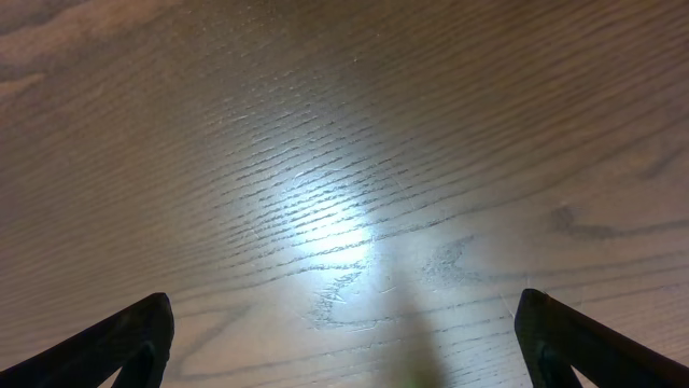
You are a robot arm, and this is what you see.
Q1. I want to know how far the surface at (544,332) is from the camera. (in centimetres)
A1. 8.2 centimeters or so.

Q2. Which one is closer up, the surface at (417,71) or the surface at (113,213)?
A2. It's the surface at (417,71).

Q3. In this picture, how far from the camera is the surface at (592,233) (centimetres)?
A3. 21.5 centimeters or so.

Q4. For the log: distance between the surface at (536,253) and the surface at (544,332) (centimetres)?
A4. Looks like 16.0 centimeters.

